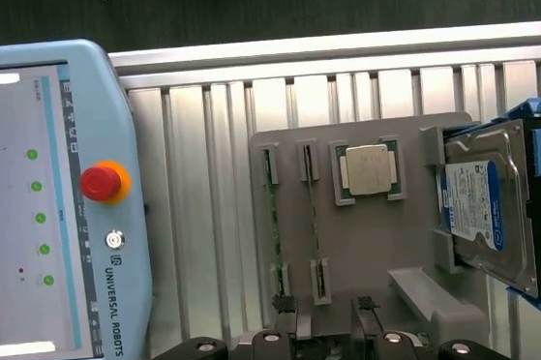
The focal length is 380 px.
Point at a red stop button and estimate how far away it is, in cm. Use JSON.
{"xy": [100, 181], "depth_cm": 30.5}
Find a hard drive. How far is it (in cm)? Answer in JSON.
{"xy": [501, 189], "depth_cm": 23.4}
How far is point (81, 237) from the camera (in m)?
0.331
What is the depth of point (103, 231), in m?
0.327
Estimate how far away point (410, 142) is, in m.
0.356
